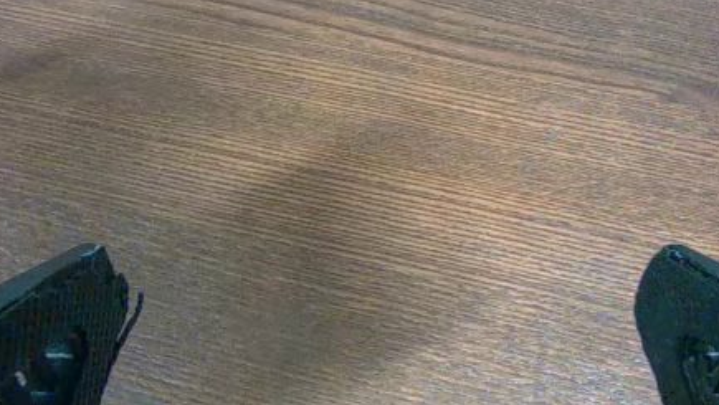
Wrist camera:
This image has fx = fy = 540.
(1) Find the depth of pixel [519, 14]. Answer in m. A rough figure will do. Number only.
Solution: 0.28
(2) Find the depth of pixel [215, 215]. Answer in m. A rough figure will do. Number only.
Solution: 0.23
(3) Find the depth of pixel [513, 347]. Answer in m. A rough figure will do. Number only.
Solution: 0.20
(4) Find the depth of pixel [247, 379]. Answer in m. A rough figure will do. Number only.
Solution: 0.20
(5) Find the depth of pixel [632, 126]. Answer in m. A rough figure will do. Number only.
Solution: 0.25
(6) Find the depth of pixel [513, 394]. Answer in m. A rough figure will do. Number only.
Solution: 0.19
